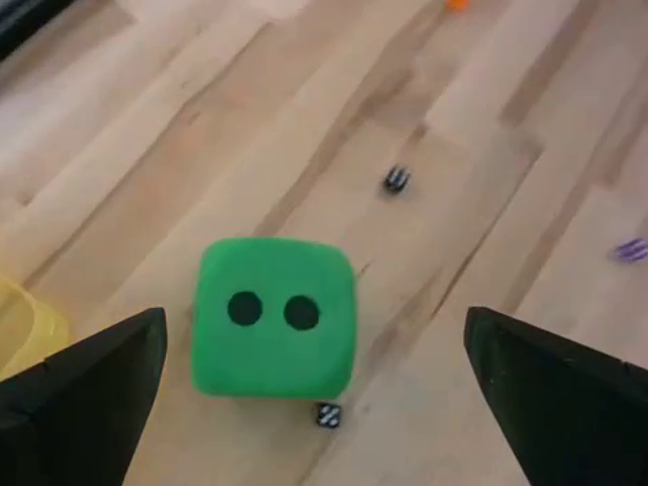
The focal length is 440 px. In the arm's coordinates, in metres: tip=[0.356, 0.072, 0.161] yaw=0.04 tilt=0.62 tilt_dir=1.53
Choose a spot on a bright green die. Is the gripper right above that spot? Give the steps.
Bright green die: pixel (273, 346)
Where the gripper would land: (289, 343)
Error right in the image ≈ -0.007 m
Error up in the image ≈ -0.002 m
Image right, in the arm's axes = (cos(yaw), sin(yaw)) = (cos(0.04), sin(0.04)) = (0.999, 0.040)
Image up, in the arm's axes = (-sin(yaw), cos(yaw)) = (-0.040, 0.999)
Move = error right × image right + error up × image up = -0.007 × (0.999, 0.040) + (-0.002) × (-0.040, 0.999) = (-0.007, -0.002) m
Target = tip + move = (0.356, 0.072) + (-0.007, -0.002) = (0.349, 0.070) m
Distance to move = √((-0.007)² + (-0.002)²) = 0.007 m
Lined up (within 0.02 m)? 0.007 < 0.02, so yes
